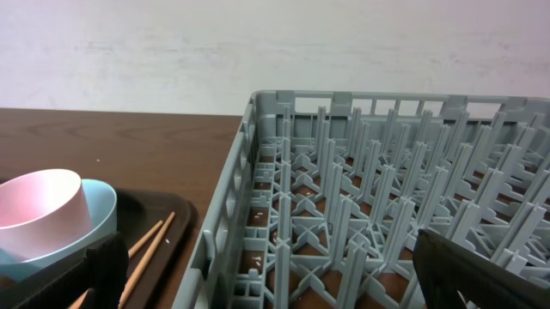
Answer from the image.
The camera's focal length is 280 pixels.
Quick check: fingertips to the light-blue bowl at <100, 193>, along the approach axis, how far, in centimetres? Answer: 19.7
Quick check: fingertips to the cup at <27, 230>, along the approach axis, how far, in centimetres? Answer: 10.0
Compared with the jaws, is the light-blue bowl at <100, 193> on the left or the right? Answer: left
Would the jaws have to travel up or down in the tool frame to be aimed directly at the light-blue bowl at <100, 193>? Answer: down
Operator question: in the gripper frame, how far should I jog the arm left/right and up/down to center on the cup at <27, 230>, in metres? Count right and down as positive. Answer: [-0.194, 0.075]
